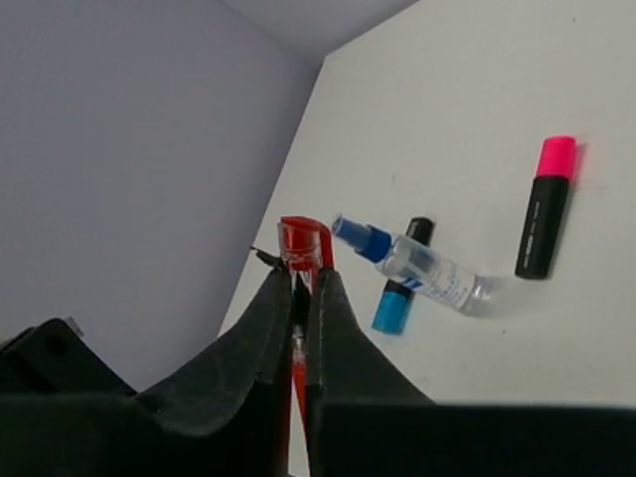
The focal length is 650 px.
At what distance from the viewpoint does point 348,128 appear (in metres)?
0.799

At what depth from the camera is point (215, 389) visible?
8.3 cm

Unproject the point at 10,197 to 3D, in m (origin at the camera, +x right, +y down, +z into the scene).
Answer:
(-0.378, -0.051, 0.793)

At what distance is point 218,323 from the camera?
0.913 metres

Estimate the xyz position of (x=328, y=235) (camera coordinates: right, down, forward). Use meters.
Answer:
(0.002, -0.001, 0.143)

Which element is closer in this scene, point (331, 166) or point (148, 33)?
point (331, 166)

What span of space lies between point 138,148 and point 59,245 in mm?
165

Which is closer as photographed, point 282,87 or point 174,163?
point 174,163

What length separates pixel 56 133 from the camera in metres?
0.824

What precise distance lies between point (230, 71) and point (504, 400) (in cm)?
68.7

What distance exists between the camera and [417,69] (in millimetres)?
708

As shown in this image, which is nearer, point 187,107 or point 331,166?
point 331,166

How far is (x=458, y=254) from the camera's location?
20.28 inches

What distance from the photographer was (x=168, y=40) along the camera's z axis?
2.974 ft

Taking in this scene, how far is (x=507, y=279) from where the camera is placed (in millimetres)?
458

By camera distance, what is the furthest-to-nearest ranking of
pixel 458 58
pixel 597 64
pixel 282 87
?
pixel 282 87
pixel 458 58
pixel 597 64

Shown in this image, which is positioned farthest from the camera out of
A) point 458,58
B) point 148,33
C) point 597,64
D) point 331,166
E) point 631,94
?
point 148,33

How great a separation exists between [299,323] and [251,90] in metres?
0.883

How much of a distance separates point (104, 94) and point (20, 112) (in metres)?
0.108

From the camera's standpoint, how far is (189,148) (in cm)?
91.1

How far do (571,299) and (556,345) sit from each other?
0.100ft

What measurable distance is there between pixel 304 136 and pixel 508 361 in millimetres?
555

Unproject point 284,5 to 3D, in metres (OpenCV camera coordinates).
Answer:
(-0.048, -0.334, 0.907)
